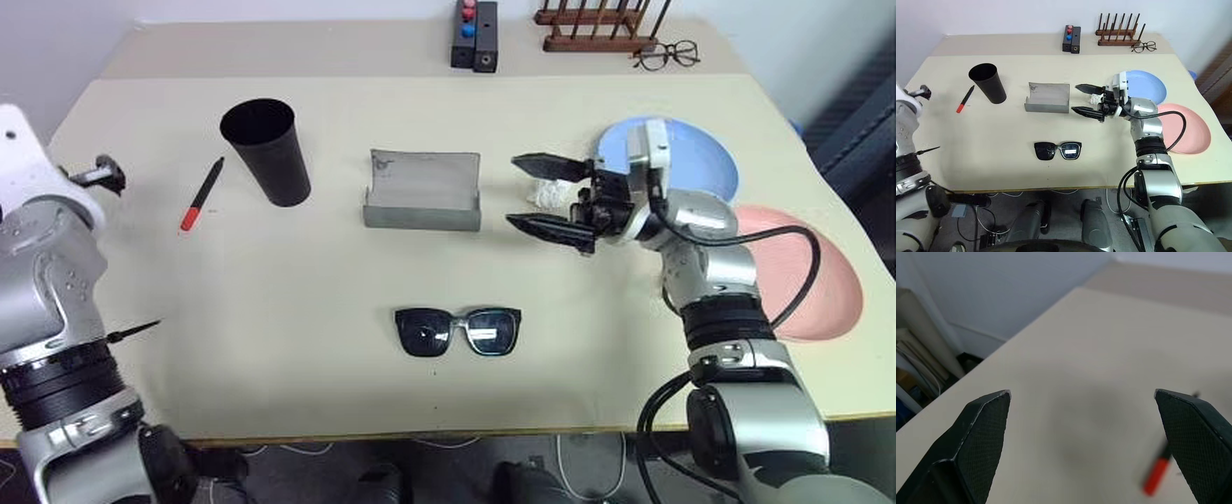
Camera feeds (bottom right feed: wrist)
the spot at pixel column 1119, row 484 to the marker at pixel column 1157, row 480 straight line (mm) ... 32
the marker at pixel column 1157, row 480 distance from lens (mm) ... 171
which nearer the spot at pixel column 936, row 369 or the spot at pixel column 1174, row 442 ... spot at pixel column 1174, row 442
depth margin the spot at pixel column 918, row 357 over the spot at pixel column 1119, row 484 (mm) ... 887
depth of the spot at pixel column 989, row 408 (mm) ... 77
